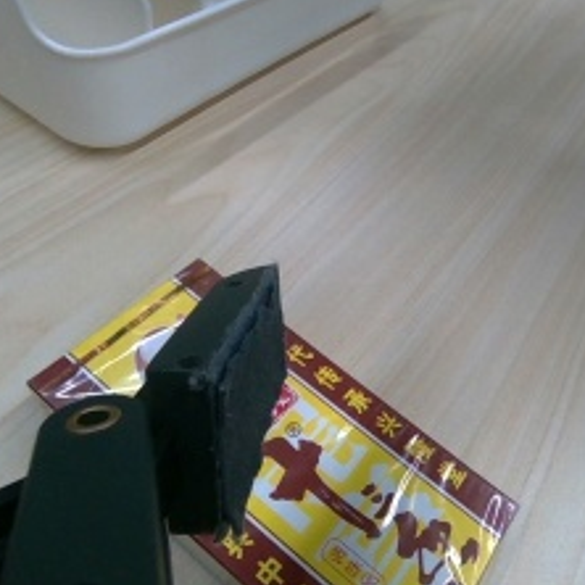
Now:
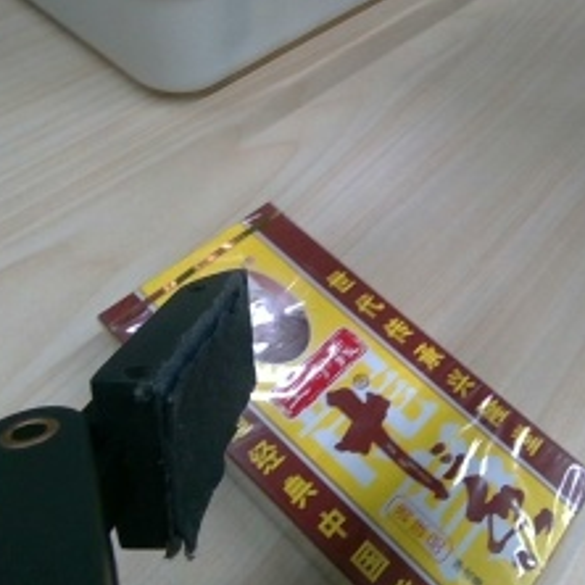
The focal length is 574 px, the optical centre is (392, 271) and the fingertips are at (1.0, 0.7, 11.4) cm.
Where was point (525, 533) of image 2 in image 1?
[453, 564]
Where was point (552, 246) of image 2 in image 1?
[473, 284]
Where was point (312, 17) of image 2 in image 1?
[238, 70]
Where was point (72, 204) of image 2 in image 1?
out of view
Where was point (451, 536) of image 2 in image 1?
[384, 573]
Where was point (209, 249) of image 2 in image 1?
[140, 307]
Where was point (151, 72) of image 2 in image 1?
[78, 129]
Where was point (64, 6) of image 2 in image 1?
out of view
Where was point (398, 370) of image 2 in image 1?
[329, 416]
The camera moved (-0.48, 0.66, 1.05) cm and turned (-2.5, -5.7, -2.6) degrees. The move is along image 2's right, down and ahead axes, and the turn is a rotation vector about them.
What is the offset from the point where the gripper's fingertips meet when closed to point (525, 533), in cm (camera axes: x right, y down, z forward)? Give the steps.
Match in image 1: (453, 564)
Lens distortion: small
With the camera's turn undone = (453, 564) rotated by (2.5, 5.7, 2.6) degrees = (497, 541)
Shift in x = 497 - 525 = -28 px
Pixels from centre = 497 - 392 = 105 px
Depth = (focal length * move right - pixels from centre * move ahead) / shift = (574 * (-0.48) - 105 * 1.05) / (-28) = (-275.52 - 110.25) / (-28) = -385.77 / (-28) = 13.8 cm
Right of the camera = (x - centre x) * depth / focal length = (525 - 392) * 13.8 / 574 = 3.2 cm
Down from the camera = (y - centre y) * depth / focal length = (533 - 271) * 13.8 / 574 = 6.3 cm
From the fingertips = (right, down, depth) - fingertips = (3.2, 6.3, 13.8) - (1.0, 0.7, 11.4) = (2.2, 5.6, 2.4) cm
Is that point where the fingertips would close? no
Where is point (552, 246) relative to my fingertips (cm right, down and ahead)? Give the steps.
Match in image 1: (473, 284)
Lens distortion: small
With the camera's turn undone = (473, 284) rotated by (2.5, 5.7, 2.6) degrees = (532, 264)
Shift in x = 532 - 552 = -20 px
Pixels from centre = 532 - 392 = 140 px
Depth = (focal length * move right - pixels from centre * move ahead) / shift = (574 * (-0.48) - 140 * 1.05) / (-20) = (-275.52 - 147) / (-20) = -422.52 / (-20) = 21.1 cm
Right of the camera = (x - centre x) * depth / focal length = (552 - 392) * 21.1 / 574 = 5.9 cm
Down from the camera = (y - centre y) * depth / focal length = (246 - 271) * 21.1 / 574 = -0.9 cm
From the fingertips = (right, down, depth) - fingertips = (5.9, -0.9, 21.1) - (1.0, 0.7, 11.4) = (4.9, -1.6, 9.7) cm
Is that point where the fingertips would close? no
